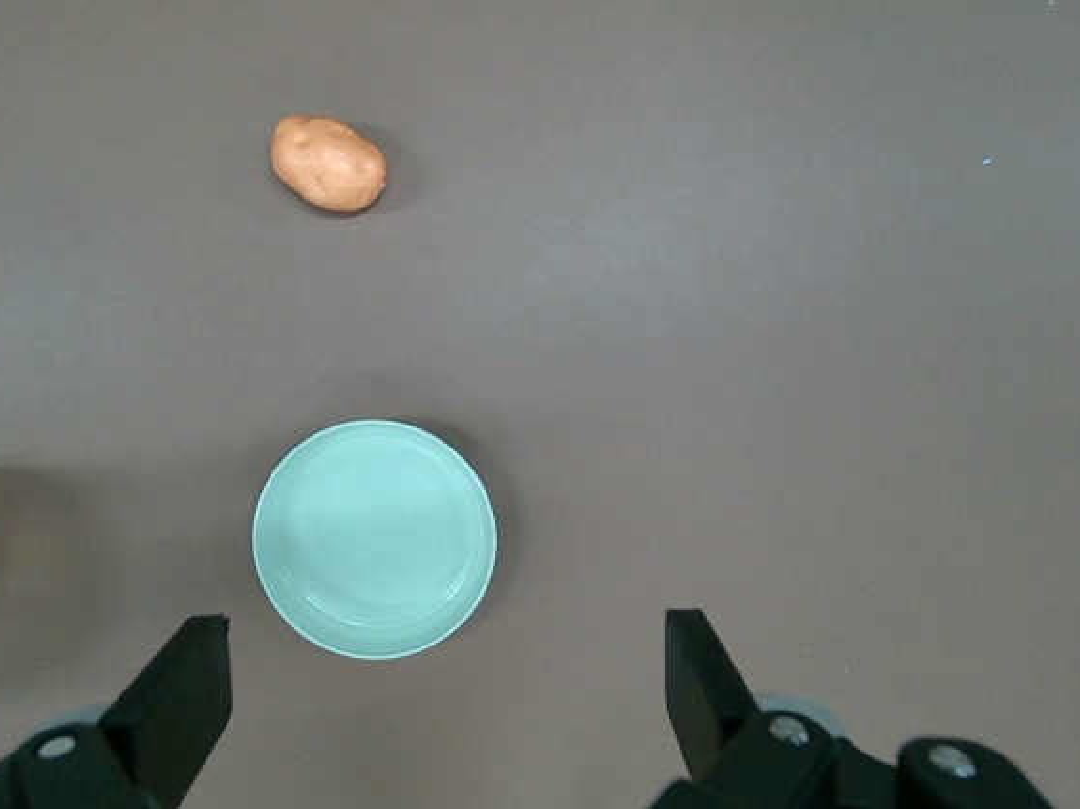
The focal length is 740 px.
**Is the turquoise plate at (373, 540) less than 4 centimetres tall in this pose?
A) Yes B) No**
A

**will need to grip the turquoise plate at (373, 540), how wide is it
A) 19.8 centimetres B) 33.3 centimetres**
A

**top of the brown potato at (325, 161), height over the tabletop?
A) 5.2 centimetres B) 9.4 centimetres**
A

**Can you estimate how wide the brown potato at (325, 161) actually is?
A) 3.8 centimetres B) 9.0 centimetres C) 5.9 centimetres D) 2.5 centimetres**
B

